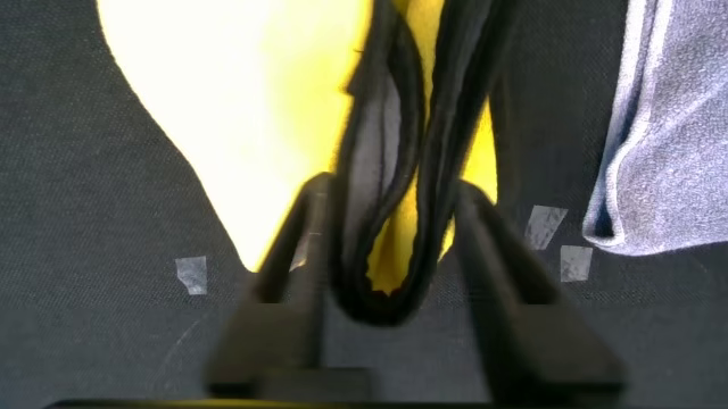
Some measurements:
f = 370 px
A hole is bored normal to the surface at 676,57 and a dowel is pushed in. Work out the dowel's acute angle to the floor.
58°

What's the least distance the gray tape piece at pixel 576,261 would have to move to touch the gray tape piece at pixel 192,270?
21.0 cm

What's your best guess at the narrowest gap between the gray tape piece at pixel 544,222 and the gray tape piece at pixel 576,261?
1.0 cm

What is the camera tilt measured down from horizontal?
67°

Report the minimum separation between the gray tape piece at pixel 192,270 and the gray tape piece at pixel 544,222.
18.5 cm

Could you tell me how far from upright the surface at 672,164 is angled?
87°

